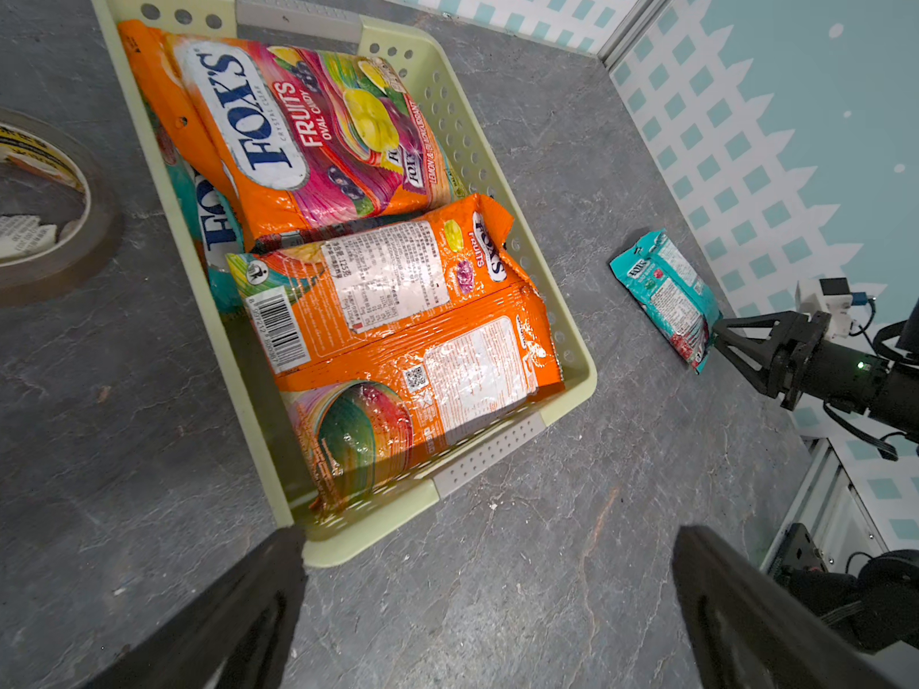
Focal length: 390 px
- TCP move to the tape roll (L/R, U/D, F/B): Left: 22 centimeters, up: 3 centimeters and forward: 12 centimeters.
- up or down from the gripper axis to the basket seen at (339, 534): Down.
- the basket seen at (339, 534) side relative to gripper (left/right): Left.
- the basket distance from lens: 16 centimeters.
